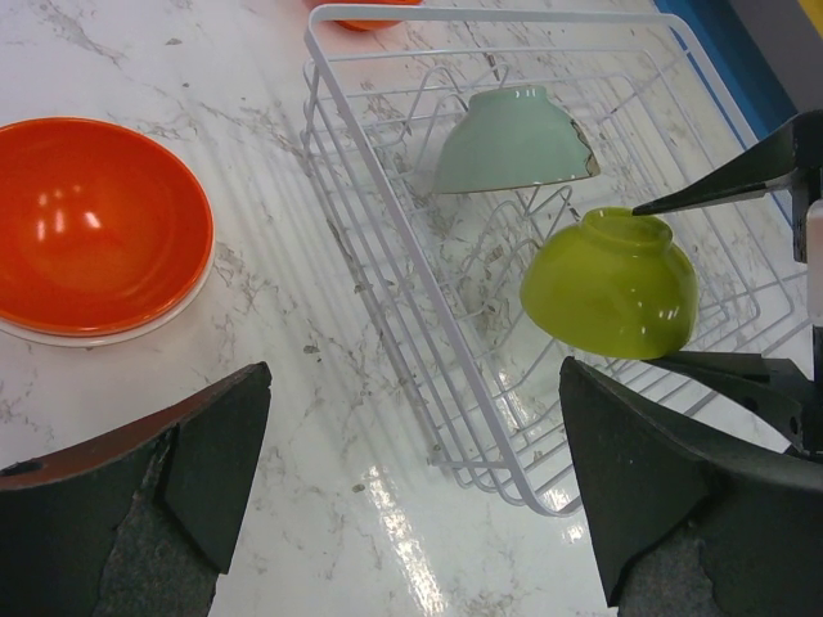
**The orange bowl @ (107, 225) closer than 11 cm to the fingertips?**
no

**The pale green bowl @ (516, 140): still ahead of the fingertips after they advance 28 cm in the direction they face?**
no

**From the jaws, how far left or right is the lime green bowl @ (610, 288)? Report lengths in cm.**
right by 11.1 cm

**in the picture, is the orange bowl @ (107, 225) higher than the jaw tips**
yes

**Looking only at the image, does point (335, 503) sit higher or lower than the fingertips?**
lower

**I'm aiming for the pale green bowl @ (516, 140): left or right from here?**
right

